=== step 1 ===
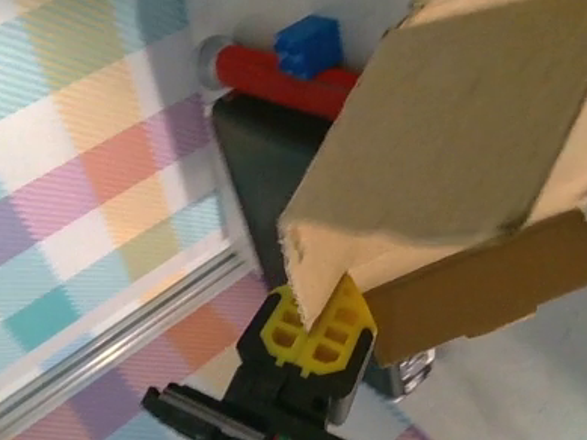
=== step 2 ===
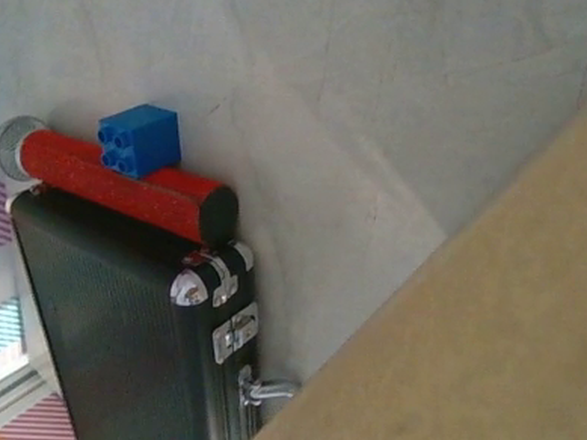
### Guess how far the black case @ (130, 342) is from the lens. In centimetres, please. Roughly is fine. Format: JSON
{"result_cm": 39}

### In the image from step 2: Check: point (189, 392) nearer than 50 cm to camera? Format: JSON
{"result": true}

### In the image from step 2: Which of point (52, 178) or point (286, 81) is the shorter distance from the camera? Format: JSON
{"result": "point (286, 81)"}

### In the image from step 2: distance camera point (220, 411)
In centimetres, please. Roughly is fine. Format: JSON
{"result_cm": 39}

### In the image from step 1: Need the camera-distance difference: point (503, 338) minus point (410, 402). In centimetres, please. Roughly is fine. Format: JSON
{"result_cm": -21}

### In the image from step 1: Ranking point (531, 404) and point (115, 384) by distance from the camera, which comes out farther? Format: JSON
{"result": "point (115, 384)"}

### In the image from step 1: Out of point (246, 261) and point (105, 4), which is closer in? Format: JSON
{"result": "point (105, 4)"}

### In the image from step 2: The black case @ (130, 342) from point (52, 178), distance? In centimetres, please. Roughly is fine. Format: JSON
{"result_cm": 13}

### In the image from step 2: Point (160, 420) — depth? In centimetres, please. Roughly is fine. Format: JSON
{"result_cm": 42}

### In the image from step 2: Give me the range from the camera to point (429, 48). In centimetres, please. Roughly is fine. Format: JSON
{"result_cm": 26}

